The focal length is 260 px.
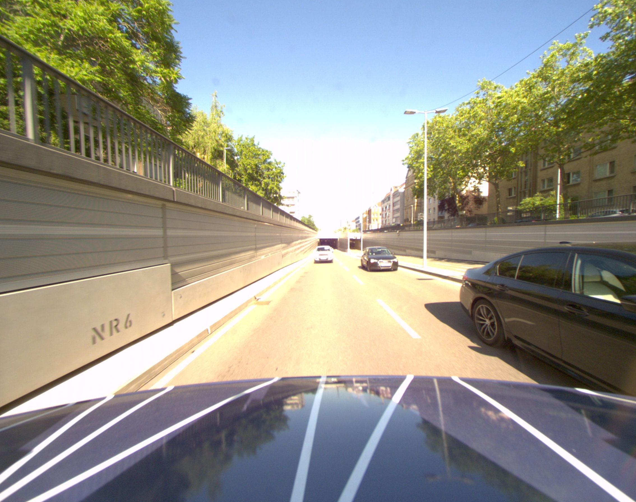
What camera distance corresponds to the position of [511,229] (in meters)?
19.0

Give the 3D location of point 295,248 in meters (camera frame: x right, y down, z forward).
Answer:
(-2.07, -0.26, 23.62)

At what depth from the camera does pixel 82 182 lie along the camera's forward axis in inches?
114

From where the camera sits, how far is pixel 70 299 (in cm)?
285

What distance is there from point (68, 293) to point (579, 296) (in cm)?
620

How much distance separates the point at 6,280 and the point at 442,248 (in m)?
33.2

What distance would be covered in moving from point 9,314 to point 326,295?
23.0ft

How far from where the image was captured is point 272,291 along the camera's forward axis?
9633mm

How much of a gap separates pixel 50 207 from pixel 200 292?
333 centimetres

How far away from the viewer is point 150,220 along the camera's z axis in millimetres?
4186

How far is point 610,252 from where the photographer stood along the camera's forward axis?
40.0 feet

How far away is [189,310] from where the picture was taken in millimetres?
5275

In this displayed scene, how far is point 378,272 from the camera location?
1462cm

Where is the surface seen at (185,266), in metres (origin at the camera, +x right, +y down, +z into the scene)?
(-2.67, 0.31, 5.25)

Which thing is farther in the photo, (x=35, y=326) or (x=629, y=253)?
(x=629, y=253)

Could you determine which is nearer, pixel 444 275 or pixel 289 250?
pixel 444 275

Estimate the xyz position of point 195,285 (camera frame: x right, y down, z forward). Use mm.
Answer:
(-2646, 749, 5587)

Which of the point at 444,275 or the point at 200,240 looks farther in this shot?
the point at 444,275

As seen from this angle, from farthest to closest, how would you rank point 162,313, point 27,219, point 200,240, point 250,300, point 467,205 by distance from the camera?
point 467,205 > point 250,300 > point 200,240 > point 162,313 > point 27,219

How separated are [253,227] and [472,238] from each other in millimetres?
22254

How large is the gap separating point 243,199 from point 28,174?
7.26 m

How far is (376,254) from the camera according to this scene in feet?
56.6

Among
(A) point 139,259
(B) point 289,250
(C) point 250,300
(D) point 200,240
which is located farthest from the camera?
(B) point 289,250
